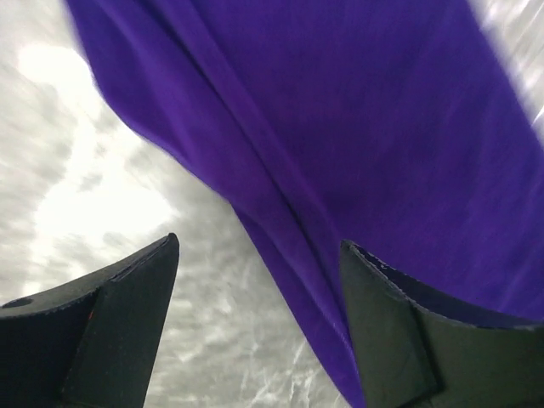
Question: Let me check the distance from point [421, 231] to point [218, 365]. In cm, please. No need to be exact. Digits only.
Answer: 19

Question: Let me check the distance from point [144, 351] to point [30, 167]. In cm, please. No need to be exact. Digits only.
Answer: 15

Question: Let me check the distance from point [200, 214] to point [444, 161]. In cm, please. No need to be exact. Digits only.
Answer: 18

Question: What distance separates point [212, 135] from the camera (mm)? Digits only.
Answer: 208

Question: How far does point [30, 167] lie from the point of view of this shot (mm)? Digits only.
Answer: 199

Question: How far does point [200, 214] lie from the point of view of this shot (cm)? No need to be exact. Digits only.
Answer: 22

